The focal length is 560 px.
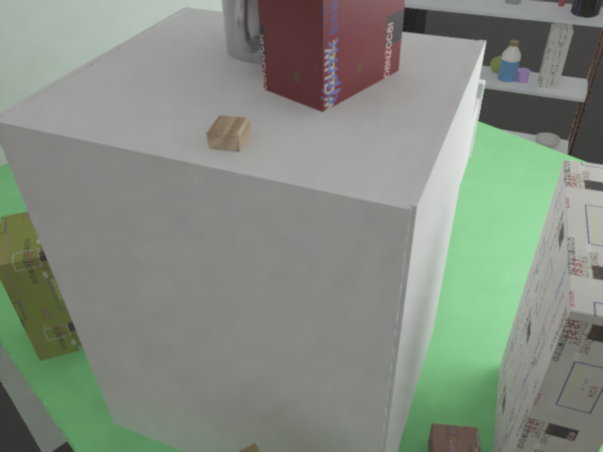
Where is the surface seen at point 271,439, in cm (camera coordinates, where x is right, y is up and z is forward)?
(-2.7, -19.6, 51.6)

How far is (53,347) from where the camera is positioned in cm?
70.1

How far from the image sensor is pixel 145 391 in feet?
1.828

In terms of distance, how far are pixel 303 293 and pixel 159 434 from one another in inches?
12.87

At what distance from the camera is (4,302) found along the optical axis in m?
0.790

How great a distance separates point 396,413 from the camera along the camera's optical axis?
480 mm

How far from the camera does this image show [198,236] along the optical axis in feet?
1.270

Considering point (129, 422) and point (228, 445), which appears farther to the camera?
point (129, 422)

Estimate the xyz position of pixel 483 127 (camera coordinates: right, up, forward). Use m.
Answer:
(0.374, 0.202, 1.153)

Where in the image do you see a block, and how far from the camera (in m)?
[229, 133], 0.350 m

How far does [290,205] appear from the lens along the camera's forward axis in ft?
1.107

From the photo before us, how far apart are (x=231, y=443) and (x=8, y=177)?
2.460 feet

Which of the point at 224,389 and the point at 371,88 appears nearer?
the point at 371,88

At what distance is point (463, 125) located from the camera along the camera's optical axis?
468 millimetres

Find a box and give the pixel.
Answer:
(34,289)

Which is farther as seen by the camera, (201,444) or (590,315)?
(201,444)

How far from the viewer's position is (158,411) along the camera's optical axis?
1.881 ft

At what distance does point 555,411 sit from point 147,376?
357mm

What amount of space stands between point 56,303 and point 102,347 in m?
0.161
